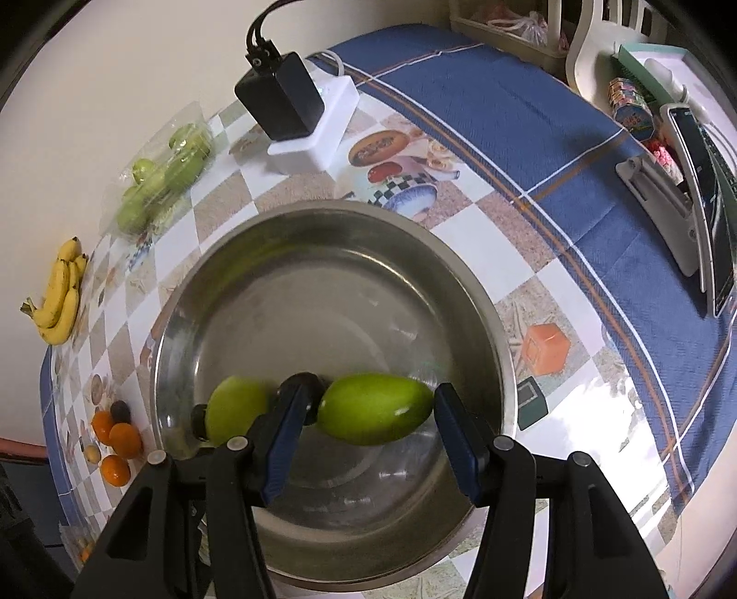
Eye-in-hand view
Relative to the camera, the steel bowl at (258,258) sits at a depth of 18.3 centimetres.
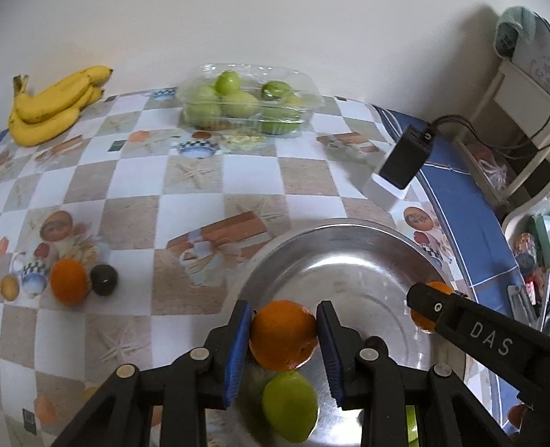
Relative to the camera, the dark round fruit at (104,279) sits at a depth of 16.8 centimetres.
